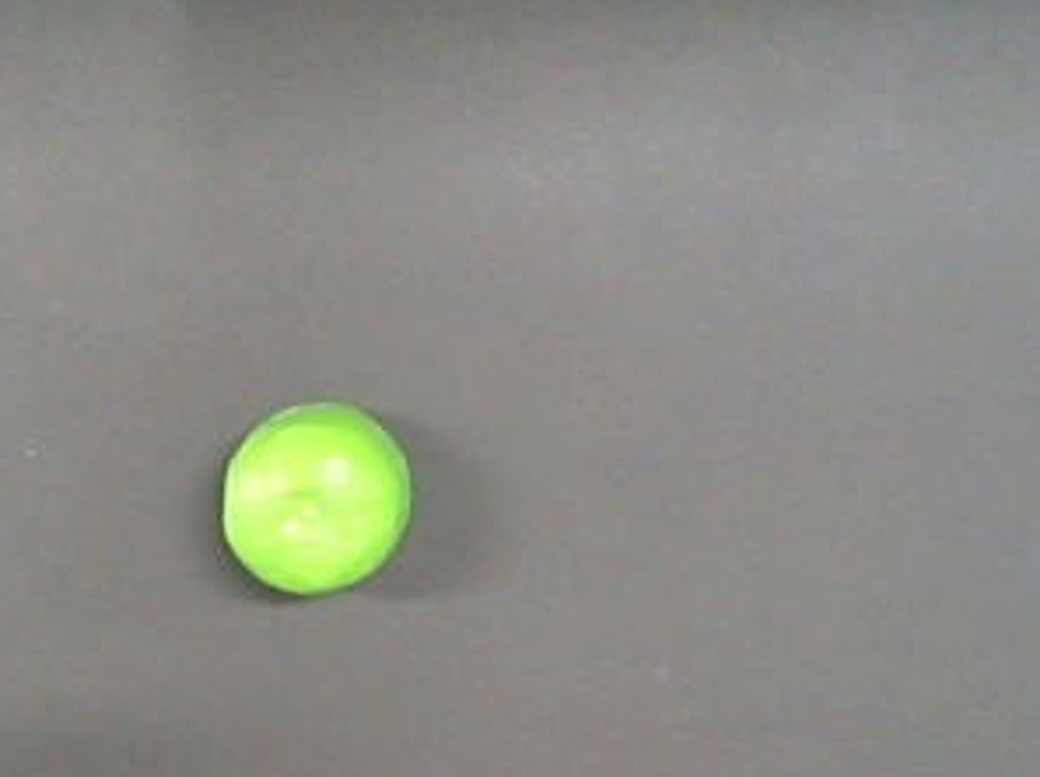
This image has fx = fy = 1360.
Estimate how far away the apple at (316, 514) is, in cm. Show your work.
True size ~ 7.6 cm
Endpoints: (316, 404), (316, 596)
Size in the image = 596 - 404 = 192 px
Distance = focal length * true size / size in the image = 1360 * 7.6 / 192 = 53.8 cm
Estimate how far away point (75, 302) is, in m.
0.581
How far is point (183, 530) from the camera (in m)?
0.596
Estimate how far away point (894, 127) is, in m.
0.563
